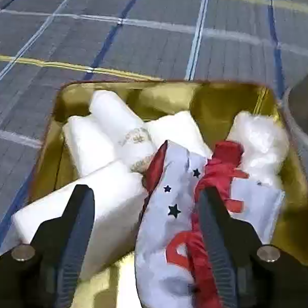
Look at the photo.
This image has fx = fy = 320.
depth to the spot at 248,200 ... 19.2 cm
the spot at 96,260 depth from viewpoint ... 18.2 cm
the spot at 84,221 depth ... 10.6 cm
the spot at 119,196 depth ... 16.0 cm
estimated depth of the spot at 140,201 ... 16.8 cm
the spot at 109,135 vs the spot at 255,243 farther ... the spot at 109,135
